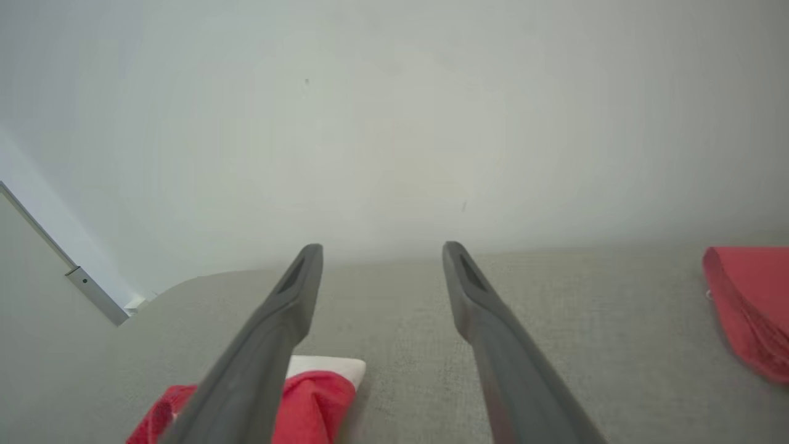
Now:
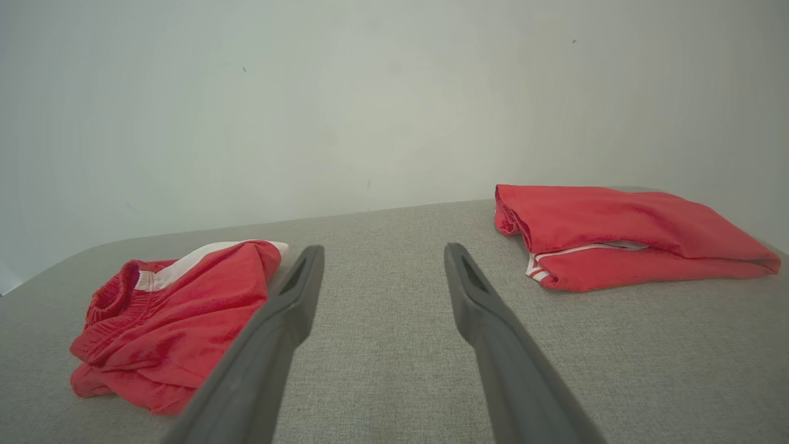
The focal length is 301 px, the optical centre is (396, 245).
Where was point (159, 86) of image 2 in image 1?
[225, 116]
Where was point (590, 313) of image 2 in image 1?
out of view
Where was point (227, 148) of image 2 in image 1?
[299, 177]
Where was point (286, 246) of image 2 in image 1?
[364, 364]
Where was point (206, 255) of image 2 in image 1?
hidden
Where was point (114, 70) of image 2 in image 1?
[182, 104]
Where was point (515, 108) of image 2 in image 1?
[703, 88]
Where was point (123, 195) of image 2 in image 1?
[209, 229]
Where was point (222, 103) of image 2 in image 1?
[289, 128]
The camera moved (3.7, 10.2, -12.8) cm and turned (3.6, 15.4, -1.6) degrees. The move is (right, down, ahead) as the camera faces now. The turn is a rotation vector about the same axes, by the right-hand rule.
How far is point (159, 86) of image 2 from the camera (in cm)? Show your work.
Same point in image 1: (225, 116)
Lens distortion: too large to triangulate
Depth ≈ 56.3 cm
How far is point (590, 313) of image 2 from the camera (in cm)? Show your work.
Same point in image 1: out of view, so can't triangulate
Depth ≈ 23.0 cm
